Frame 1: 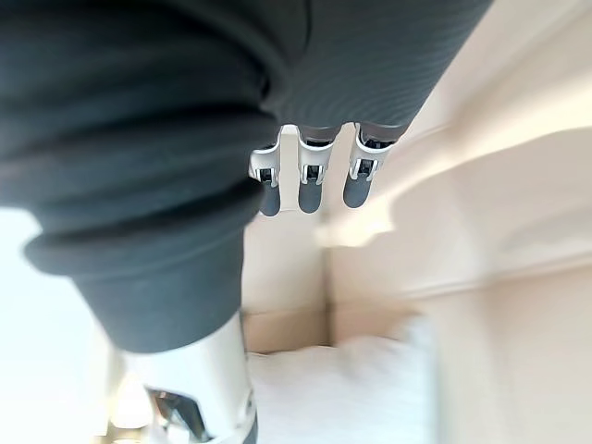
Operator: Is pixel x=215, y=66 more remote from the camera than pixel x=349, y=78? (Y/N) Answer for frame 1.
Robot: N.
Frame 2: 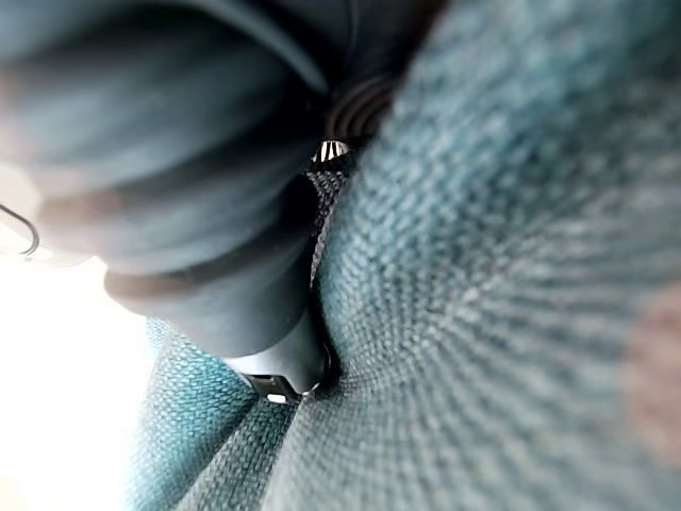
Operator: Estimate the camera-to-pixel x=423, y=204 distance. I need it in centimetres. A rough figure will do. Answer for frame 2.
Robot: 6 cm.
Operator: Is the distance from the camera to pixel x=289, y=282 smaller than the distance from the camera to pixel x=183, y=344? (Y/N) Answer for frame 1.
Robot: N.
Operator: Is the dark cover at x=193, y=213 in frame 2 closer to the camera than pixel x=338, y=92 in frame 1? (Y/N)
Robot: Y.
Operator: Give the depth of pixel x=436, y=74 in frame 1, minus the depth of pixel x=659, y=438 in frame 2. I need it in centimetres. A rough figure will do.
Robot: 4 cm.
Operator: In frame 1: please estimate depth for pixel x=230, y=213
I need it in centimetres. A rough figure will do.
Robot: 6 cm.
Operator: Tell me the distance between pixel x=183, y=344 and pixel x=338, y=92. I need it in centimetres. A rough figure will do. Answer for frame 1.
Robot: 8 cm.
